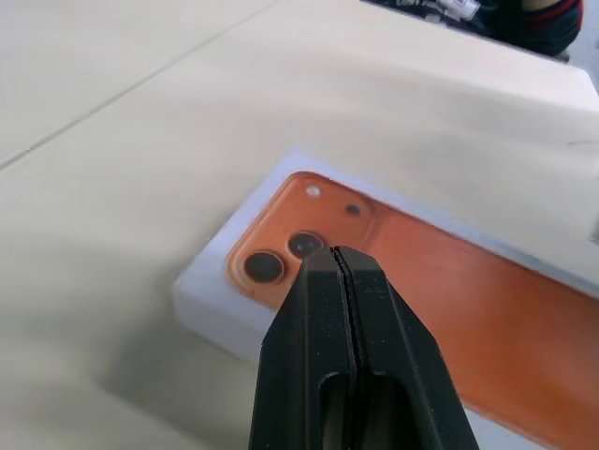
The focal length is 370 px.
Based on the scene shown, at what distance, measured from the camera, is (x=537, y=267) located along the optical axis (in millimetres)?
154

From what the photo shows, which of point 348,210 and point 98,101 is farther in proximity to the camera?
point 98,101

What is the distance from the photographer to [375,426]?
0.061 meters

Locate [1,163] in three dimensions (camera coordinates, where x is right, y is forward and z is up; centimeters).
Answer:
(-16.2, 19.7, 3.4)

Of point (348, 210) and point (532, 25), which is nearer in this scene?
point (348, 210)

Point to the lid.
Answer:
(486, 280)

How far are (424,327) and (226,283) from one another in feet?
0.251

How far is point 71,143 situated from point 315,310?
213 millimetres

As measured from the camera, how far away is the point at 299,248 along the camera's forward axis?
0.138 metres

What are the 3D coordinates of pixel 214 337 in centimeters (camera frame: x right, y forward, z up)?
(-3.2, 13.9, -4.2)

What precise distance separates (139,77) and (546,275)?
0.289 meters

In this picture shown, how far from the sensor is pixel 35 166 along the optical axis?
0.199m

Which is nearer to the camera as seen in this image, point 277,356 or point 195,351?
point 277,356

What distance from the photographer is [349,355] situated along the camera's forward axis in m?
0.061

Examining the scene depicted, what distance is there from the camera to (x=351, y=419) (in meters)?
0.061

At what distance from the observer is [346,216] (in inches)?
5.86

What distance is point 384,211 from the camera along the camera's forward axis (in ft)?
0.511
